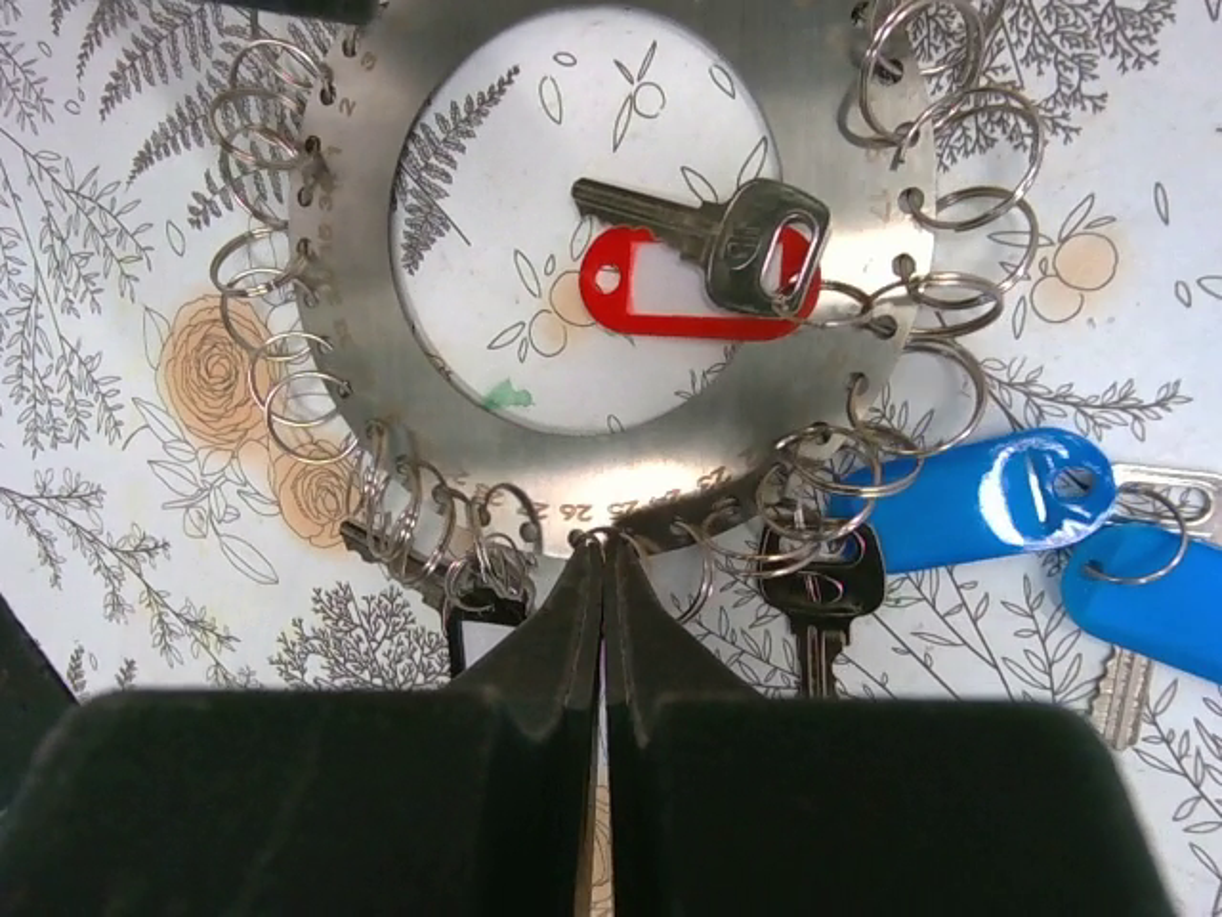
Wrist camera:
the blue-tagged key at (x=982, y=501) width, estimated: 2 cm.
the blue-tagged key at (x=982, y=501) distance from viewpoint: 13 cm.
